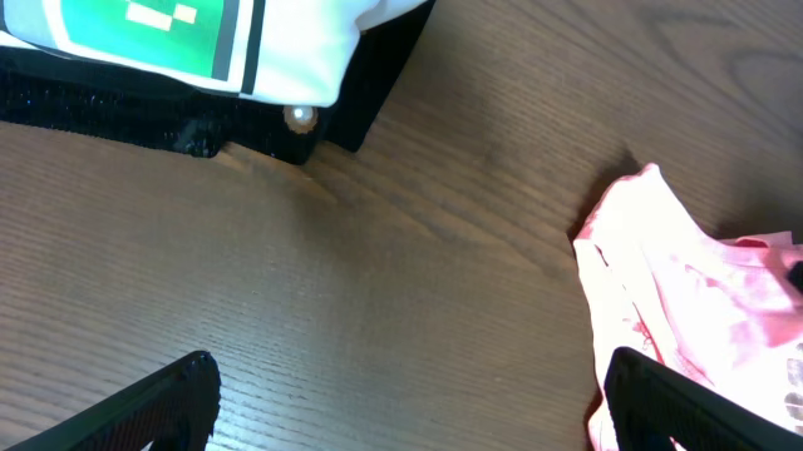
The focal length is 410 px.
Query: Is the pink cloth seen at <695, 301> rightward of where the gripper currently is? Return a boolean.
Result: true
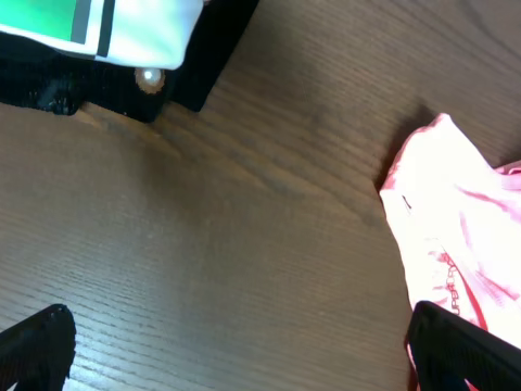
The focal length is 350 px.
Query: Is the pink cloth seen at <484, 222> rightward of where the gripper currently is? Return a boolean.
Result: true
